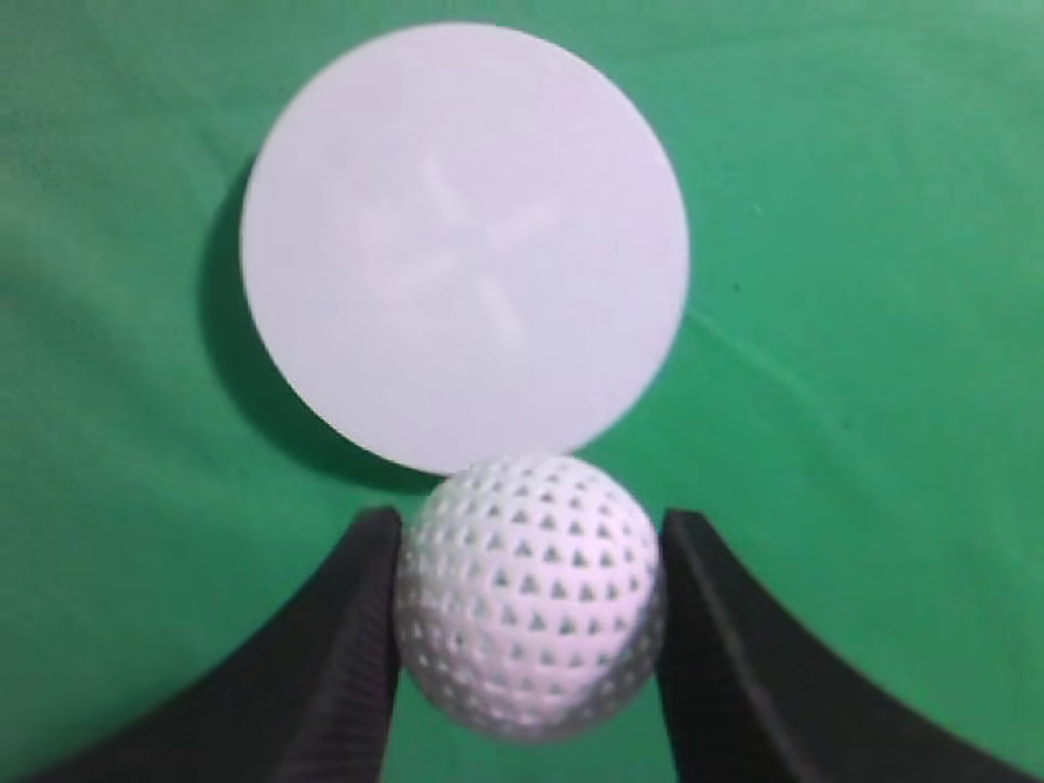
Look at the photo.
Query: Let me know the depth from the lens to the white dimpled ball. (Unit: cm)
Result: approx. 9.9 cm
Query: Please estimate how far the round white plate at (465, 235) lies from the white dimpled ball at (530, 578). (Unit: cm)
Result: approx. 13.4 cm
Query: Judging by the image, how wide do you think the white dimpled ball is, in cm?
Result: approx. 3.5 cm
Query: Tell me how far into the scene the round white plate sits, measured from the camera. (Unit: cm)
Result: approx. 21.7 cm
